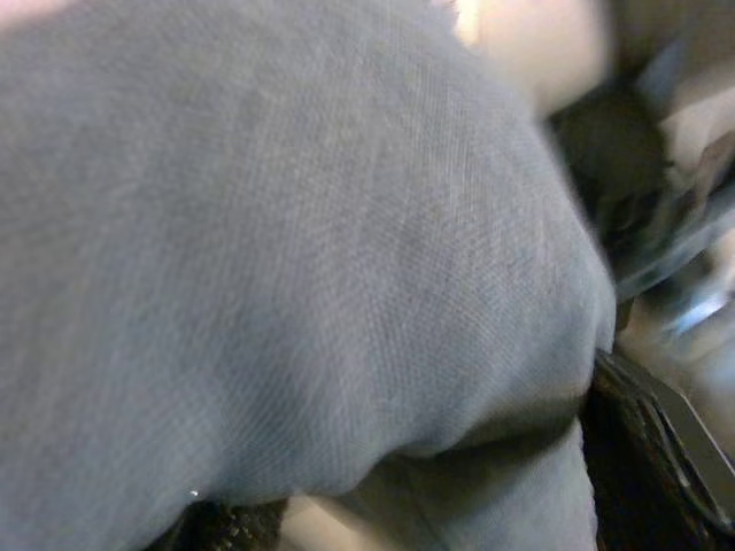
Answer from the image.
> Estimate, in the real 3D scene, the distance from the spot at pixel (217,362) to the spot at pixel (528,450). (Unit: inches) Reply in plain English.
A straight line from the spot at pixel (217,362) to the spot at pixel (528,450) would be 2.6 in long.
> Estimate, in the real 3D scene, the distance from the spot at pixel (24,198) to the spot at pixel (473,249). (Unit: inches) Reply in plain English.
A straight line from the spot at pixel (24,198) to the spot at pixel (473,249) would be 2.1 in long.
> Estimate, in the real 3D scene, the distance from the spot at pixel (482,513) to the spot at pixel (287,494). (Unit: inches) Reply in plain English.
A straight line from the spot at pixel (482,513) to the spot at pixel (287,494) would be 1.7 in long.
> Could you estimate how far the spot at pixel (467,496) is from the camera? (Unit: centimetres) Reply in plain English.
Measured from the camera, the spot at pixel (467,496) is 9.0 cm away.
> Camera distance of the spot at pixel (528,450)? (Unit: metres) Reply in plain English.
The z-distance from the camera to the spot at pixel (528,450) is 0.090 m.
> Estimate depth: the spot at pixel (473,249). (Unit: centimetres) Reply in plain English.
Seen from the camera, the spot at pixel (473,249) lies at a depth of 6.1 cm.
